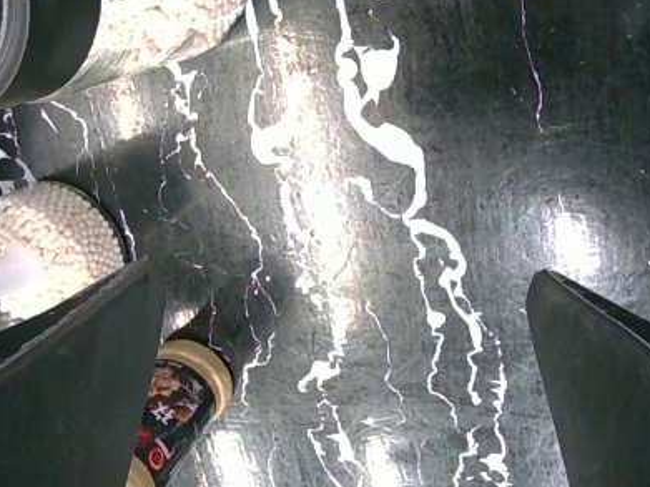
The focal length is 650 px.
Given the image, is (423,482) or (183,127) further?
(423,482)

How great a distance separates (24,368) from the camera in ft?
0.297

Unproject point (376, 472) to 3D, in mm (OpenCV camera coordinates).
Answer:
(23, 101, 292)

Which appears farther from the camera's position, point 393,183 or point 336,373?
point 336,373

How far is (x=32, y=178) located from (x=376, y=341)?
0.165 meters

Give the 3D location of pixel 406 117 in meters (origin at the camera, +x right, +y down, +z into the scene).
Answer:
(0.028, -0.044, 0.224)

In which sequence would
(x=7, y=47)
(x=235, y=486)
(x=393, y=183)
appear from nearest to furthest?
(x=7, y=47) < (x=393, y=183) < (x=235, y=486)

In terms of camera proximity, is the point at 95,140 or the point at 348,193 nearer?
the point at 348,193

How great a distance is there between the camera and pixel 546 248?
0.228m

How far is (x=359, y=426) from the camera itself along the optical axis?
0.934 feet

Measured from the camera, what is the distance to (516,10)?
19.9cm

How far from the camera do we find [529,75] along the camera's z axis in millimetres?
206

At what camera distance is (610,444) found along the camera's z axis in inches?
4.04

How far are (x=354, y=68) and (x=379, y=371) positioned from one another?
0.404 ft

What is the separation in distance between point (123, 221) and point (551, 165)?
175mm

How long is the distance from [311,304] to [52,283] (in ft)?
0.327

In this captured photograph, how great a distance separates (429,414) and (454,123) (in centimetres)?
12.2

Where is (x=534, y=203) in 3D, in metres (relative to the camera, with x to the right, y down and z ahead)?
(0.073, -0.014, 0.222)

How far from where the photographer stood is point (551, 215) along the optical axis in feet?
0.729

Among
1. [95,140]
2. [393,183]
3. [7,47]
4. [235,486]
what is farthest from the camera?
[235,486]

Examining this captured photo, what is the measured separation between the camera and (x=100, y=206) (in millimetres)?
279

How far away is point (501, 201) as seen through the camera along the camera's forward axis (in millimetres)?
226

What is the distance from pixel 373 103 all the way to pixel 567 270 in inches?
3.56
